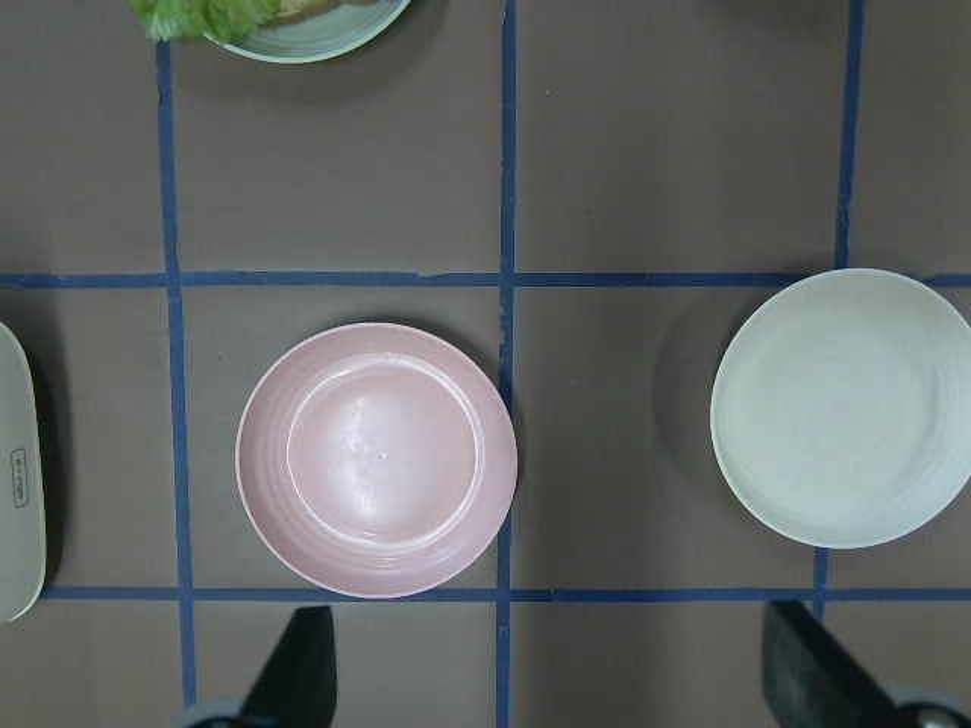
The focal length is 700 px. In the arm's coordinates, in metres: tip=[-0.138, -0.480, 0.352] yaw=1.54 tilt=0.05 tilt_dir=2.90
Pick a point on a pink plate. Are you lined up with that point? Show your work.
Pink plate: pixel (375, 440)
Going straight down, the gripper lands at: (506, 413)
Offset right in the image ≈ -0.098 m
Offset up in the image ≈ -0.021 m
Image right, in the arm's axes = (cos(yaw), sin(yaw)) = (cos(1.54), sin(1.54)) = (0.031, 1.000)
Image up, in the arm's axes = (-sin(yaw), cos(yaw)) = (-1.000, 0.031)
Move = offset right × image right + offset up × image up = -0.098 × (0.031, 1.000) + (-0.021) × (-1.000, 0.031) = (0.018, -0.099) m
Target = tip + move = (-0.138, -0.480) + (0.018, -0.099) = (-0.120, -0.579) m
Length of the move = √(0.018² + (-0.099)²) = 0.101 m
Lined up (within 0.02 m)? 0.101 ≥ 0.02, so no
